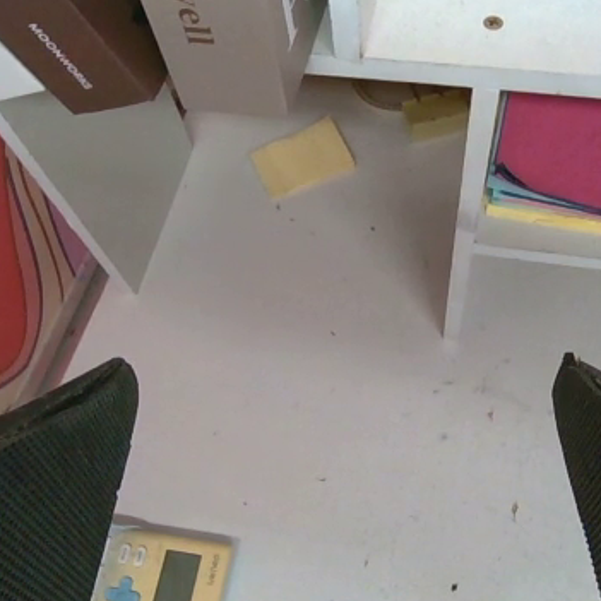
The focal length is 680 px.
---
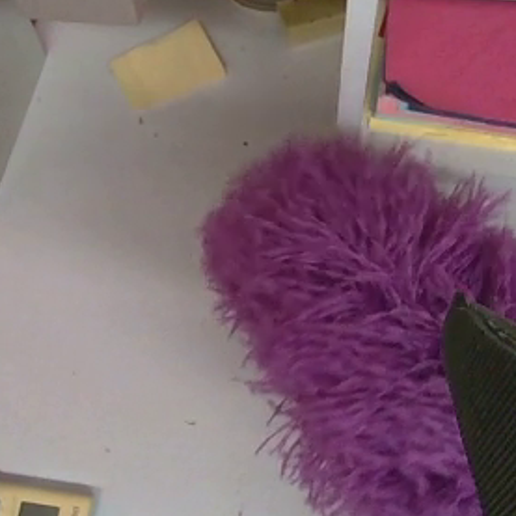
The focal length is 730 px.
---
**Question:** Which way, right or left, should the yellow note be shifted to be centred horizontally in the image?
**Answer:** Right

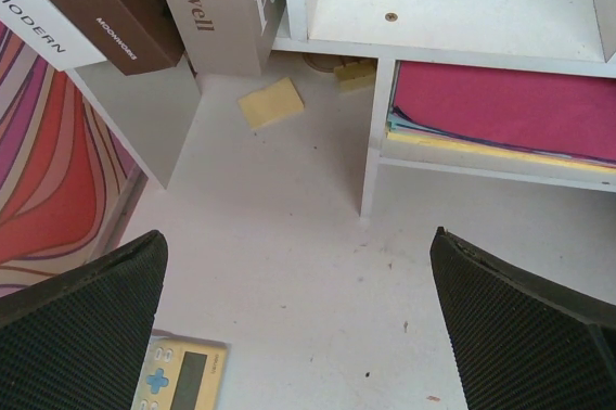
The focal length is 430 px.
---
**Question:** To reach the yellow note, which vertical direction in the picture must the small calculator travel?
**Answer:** Up

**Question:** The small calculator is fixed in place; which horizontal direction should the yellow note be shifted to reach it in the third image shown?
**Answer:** Left

